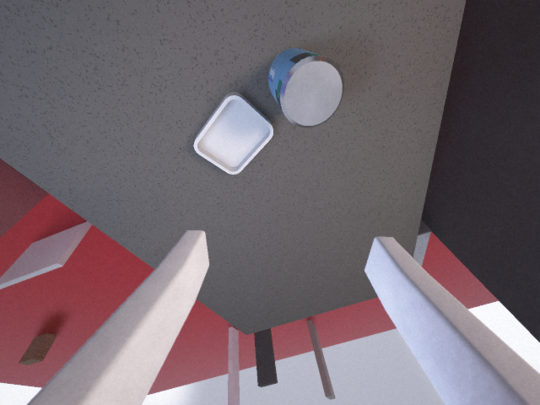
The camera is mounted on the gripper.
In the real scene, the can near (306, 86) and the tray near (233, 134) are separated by one hundred sixty-six millimetres, point to point.
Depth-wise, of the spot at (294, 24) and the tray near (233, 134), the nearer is the spot at (294, 24).
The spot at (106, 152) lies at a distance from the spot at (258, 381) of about one thousand four hundred four millimetres.
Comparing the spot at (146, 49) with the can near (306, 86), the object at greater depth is the spot at (146, 49).
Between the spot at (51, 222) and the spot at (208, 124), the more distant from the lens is the spot at (51, 222).
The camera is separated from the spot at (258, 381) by one thousand one hundred ninety-three millimetres.
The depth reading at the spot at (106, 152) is three hundred fifty millimetres.
